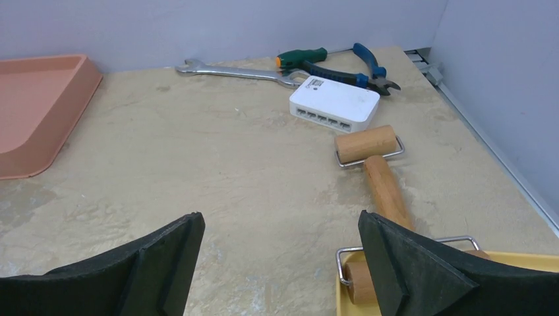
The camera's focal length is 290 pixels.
the yellow tray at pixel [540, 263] side relative to gripper (left/right): right
the wooden rolling pin at pixel [391, 209] horizontal side vs hand: right
